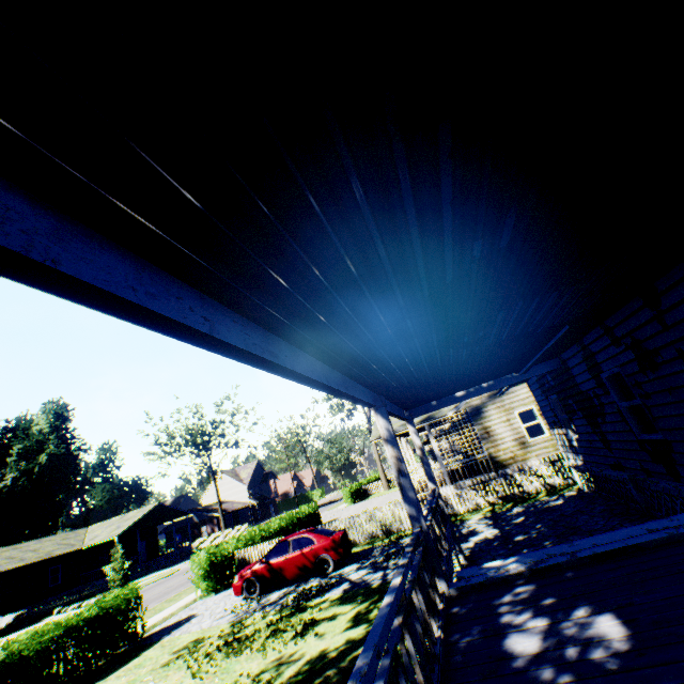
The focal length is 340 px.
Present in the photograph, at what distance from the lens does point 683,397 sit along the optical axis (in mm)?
5809

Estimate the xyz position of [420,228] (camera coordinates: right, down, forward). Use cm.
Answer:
(51, -74, 222)

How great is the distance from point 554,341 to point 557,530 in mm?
6424

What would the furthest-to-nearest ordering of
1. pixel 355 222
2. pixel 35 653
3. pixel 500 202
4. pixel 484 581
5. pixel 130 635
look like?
pixel 130 635
pixel 35 653
pixel 484 581
pixel 500 202
pixel 355 222

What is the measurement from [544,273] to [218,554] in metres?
19.6

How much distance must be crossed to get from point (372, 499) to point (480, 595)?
3388 cm

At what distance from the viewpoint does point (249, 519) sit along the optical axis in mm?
62844

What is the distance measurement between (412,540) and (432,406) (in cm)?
652

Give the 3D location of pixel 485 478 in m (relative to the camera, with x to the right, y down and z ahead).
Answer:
(6.63, 6.29, 15.78)

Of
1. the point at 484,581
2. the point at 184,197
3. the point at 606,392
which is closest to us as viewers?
the point at 184,197

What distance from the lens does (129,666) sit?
33.7 feet

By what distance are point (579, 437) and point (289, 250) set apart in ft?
42.4

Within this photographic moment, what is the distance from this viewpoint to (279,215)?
5.75ft

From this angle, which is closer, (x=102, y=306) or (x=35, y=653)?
(x=102, y=306)

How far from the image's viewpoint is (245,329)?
8.29 ft

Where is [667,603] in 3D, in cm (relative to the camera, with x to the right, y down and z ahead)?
(344, 277, 362)

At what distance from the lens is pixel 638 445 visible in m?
7.87

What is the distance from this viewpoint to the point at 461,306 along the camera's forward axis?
12.4 feet

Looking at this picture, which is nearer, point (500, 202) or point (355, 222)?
point (355, 222)

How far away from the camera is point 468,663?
3711 millimetres

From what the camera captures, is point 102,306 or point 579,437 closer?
point 102,306

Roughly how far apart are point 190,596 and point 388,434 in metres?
17.2

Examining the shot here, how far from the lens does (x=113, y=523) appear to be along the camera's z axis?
38.9m
